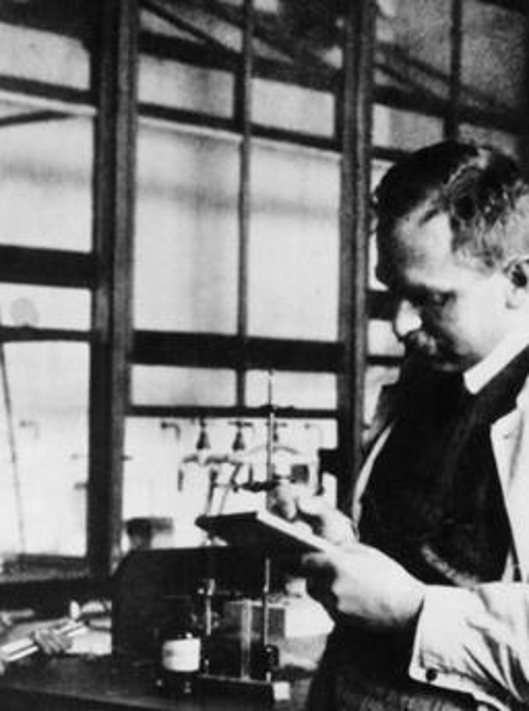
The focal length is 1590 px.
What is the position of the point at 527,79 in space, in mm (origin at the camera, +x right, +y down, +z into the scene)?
(1109, -1161, 6770)

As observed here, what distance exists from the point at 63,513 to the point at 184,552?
6.25ft

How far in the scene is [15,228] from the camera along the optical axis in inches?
196

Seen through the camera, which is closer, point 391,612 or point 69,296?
point 391,612

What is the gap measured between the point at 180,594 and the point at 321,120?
3.08 meters

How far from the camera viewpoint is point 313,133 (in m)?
5.94

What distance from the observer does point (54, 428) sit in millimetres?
5113

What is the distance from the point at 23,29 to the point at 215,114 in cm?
85

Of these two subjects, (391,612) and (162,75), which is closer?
(391,612)

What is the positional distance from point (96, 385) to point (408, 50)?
2.06m

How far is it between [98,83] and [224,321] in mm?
971

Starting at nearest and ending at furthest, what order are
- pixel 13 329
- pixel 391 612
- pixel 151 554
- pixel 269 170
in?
pixel 391 612 < pixel 151 554 < pixel 13 329 < pixel 269 170

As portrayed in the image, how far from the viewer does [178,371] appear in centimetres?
546

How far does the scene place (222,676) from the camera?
281 centimetres

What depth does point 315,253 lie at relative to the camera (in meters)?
5.97

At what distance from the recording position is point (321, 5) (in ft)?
19.5

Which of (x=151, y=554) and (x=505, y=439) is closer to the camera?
(x=505, y=439)

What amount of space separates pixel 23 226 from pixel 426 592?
11.1 feet

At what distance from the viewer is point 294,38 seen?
586 centimetres

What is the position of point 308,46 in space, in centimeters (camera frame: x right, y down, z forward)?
(16, -114, 592)

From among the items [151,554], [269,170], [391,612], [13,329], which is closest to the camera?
[391,612]

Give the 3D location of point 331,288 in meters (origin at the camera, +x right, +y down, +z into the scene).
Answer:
(0.25, -0.25, 6.01)

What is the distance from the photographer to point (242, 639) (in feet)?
9.37
